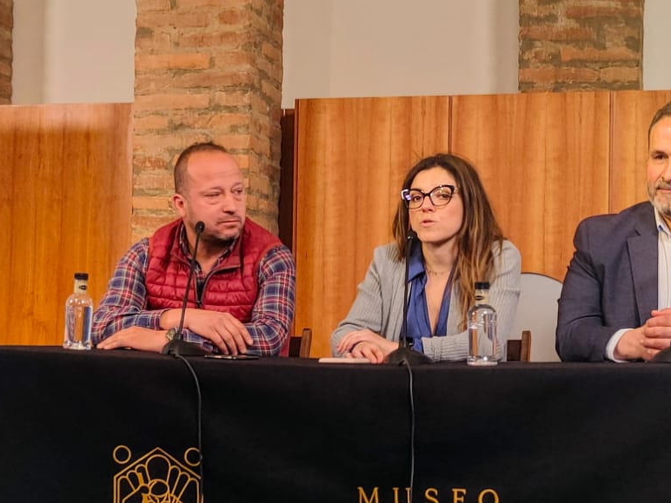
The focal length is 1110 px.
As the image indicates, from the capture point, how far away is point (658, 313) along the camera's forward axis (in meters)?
1.99

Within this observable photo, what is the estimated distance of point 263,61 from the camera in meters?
4.83

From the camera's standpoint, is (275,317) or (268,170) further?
(268,170)

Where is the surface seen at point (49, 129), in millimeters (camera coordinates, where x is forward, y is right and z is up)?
(4607, -1138, 486)

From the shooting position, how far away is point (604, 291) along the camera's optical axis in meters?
2.51

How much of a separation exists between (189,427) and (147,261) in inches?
46.5

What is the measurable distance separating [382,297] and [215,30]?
2.37m

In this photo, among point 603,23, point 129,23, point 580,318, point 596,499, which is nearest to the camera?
point 596,499

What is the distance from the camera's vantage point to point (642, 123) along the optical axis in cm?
402

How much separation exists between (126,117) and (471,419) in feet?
10.6

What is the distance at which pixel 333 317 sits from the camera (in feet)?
14.2

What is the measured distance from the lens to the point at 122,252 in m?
4.52

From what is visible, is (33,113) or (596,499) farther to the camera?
(33,113)

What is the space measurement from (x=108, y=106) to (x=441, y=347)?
2.58 metres

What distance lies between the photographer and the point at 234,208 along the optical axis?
2773 mm

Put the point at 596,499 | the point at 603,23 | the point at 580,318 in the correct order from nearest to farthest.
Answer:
the point at 596,499
the point at 580,318
the point at 603,23

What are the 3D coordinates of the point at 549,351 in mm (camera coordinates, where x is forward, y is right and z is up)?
(3992, 782, -364)

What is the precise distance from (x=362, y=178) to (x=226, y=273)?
1569 millimetres

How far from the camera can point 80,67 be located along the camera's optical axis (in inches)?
230

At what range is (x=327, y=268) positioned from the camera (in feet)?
14.3

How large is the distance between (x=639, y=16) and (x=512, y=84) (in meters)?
0.91

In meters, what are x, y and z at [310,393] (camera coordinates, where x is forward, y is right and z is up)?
(1.79, -0.04, -0.23)
